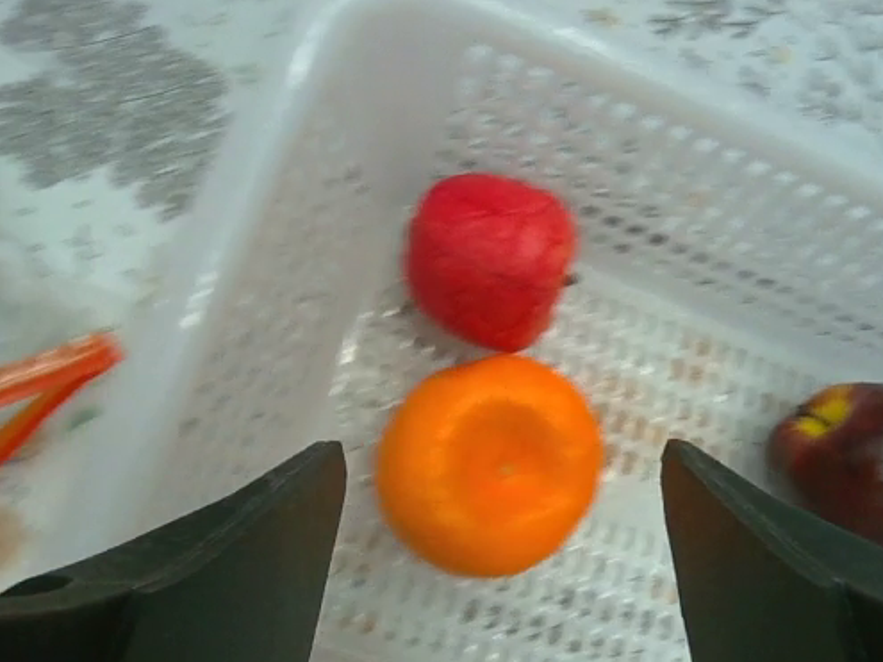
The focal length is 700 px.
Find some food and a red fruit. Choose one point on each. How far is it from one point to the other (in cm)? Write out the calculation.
Food: at (489, 463), depth ≈ 24.4 cm
Red fruit: at (493, 236), depth ≈ 24.1 cm
Offset across the image ≈ 7.8 cm
Depth offset = 24.4 - 24.1 = 0.3 cm
Straight-line distance = √(offset across the image² + depth offset²) = √(7.8² + 0.3²) = 7.8 cm
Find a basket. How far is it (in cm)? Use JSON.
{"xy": [762, 266], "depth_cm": 29.1}
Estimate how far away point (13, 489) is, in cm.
26.4
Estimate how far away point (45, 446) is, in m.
0.27
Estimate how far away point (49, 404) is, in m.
0.24
